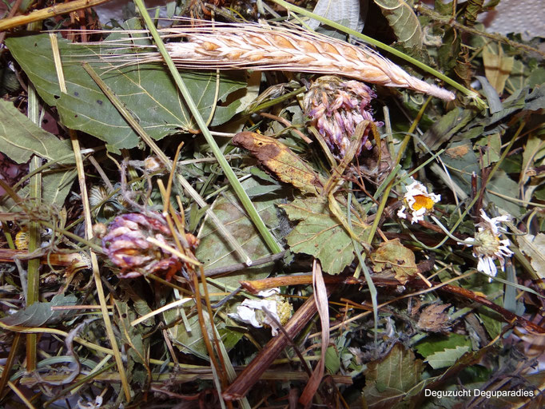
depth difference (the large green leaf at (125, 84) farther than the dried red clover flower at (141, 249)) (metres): 0.021
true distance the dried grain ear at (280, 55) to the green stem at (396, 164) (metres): 0.044
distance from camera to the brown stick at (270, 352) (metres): 0.118
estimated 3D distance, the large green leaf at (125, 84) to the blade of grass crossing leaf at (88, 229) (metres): 0.041
